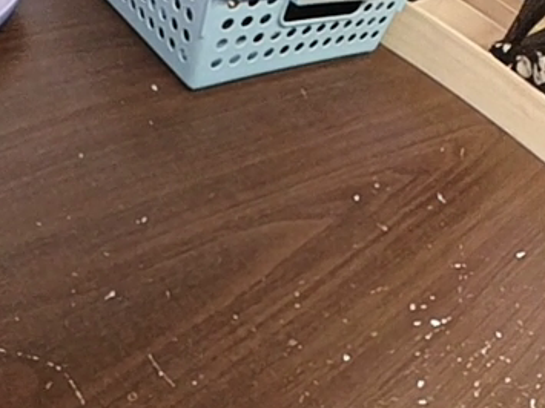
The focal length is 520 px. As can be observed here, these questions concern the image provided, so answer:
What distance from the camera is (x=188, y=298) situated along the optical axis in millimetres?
240

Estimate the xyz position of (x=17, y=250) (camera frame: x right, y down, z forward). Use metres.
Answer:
(-0.125, 0.021, 0.231)

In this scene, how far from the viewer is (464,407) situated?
238mm

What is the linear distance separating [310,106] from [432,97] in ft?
0.409

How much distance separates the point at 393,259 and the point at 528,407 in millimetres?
116

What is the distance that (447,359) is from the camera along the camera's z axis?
0.836 ft

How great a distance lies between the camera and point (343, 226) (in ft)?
0.974

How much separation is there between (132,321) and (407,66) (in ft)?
1.114

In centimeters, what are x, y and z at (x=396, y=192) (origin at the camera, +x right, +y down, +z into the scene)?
(8.1, -0.8, 33.0)

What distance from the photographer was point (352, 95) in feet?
1.275

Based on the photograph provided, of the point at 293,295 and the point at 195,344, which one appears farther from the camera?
the point at 293,295

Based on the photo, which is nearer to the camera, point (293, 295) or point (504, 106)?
point (293, 295)

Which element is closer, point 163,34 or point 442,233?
point 442,233

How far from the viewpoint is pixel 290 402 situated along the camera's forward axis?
21.9 cm

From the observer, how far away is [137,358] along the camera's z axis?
0.702 feet

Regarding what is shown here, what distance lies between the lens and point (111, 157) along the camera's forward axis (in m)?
0.286

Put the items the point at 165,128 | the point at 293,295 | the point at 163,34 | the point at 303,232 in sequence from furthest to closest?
1. the point at 163,34
2. the point at 165,128
3. the point at 303,232
4. the point at 293,295

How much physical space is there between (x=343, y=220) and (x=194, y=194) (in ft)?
0.287

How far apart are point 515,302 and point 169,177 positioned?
0.733ft

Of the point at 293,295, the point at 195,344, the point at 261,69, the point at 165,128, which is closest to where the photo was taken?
the point at 195,344

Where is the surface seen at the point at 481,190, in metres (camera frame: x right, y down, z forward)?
(0.153, -0.012, 0.358)

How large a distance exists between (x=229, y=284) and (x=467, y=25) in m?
0.388

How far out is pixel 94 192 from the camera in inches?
10.49
